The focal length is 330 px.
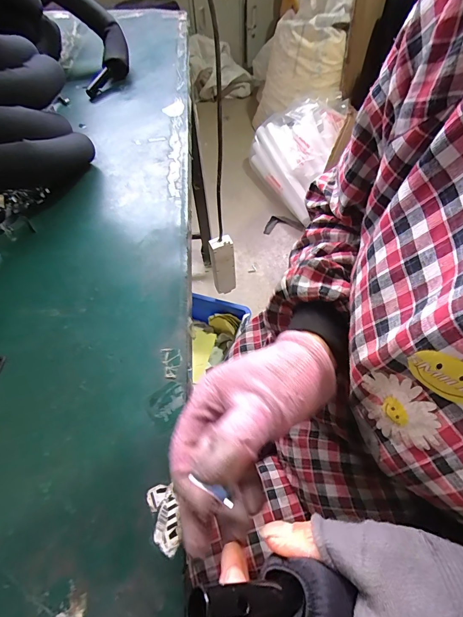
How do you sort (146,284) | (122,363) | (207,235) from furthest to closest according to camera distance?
(207,235), (146,284), (122,363)

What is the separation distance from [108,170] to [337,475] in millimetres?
468

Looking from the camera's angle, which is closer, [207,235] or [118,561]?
[118,561]

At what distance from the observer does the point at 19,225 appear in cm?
40.4

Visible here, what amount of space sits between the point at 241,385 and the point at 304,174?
1.270m

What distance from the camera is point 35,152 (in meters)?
0.380

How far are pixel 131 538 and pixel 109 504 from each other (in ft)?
0.089

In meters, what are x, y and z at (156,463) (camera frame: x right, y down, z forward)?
(-0.057, 0.118, 0.262)

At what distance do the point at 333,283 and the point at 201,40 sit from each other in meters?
2.052

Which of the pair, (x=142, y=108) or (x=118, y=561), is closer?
(x=118, y=561)

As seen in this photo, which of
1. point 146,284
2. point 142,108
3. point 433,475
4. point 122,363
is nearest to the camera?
point 433,475

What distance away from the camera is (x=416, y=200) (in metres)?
0.190

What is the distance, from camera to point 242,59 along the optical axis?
206.7 cm

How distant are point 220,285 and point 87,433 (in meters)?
0.596

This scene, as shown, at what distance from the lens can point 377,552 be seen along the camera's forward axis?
158mm

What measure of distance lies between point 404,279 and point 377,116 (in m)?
0.137

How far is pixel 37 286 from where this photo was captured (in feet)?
1.182

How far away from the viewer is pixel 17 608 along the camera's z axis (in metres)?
0.225

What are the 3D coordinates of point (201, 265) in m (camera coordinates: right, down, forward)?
(-0.115, -0.168, 1.264)

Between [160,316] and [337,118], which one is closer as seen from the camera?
[160,316]

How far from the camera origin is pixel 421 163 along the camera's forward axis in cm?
18.3

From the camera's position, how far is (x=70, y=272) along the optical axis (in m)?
0.365

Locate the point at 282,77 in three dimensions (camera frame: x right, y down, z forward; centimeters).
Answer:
(24.4, -110.2, 149.3)
